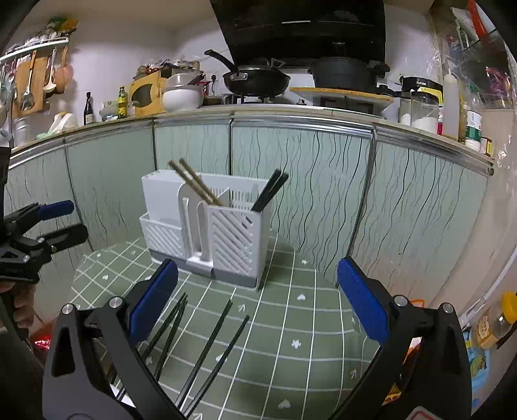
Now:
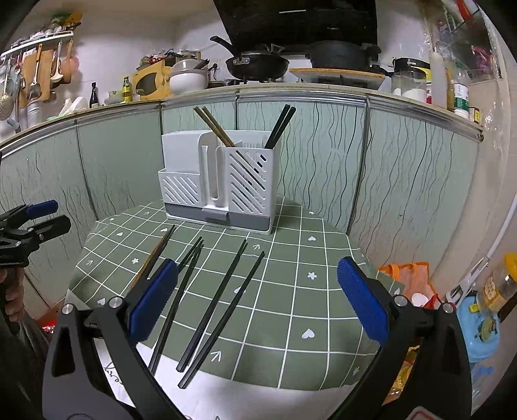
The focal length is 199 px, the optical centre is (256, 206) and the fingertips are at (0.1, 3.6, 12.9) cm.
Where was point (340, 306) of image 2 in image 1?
[320, 378]
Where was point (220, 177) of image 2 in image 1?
[204, 233]
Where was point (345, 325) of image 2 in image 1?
[321, 397]
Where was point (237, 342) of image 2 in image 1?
[217, 408]
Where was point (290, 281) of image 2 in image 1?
[273, 349]
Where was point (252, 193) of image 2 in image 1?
[237, 253]
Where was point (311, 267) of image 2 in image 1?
[297, 334]
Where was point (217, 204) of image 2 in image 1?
[201, 258]
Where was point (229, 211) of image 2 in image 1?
[214, 267]
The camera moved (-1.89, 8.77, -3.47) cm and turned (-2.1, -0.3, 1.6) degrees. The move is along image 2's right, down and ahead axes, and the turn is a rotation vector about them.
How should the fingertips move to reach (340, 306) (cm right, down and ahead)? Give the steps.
Same point in image 1: (320, 378)
Lens distortion: too large to triangulate
Depth by eye: about 22.5 cm
Right of the camera: about 11.3 cm
Down from the camera: about 13.4 cm
From the fingertips = (right, down, depth) - fingertips = (11.3, 13.4, 22.5) - (0.1, 3.6, 12.9) = (11.2, 9.8, 9.6) cm
Between the fingers? no
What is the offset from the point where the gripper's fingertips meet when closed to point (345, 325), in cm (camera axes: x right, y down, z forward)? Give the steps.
Same point in image 1: (321, 397)
Lens distortion: too large to triangulate
Depth by eye: about 19.7 cm
Right of the camera: about 11.0 cm
Down from the camera: about 14.8 cm
From the fingertips = (right, down, depth) - fingertips = (11.0, 14.8, 19.7) - (0.1, 3.6, 12.9) = (10.9, 11.2, 6.8) cm
Between the fingers? no
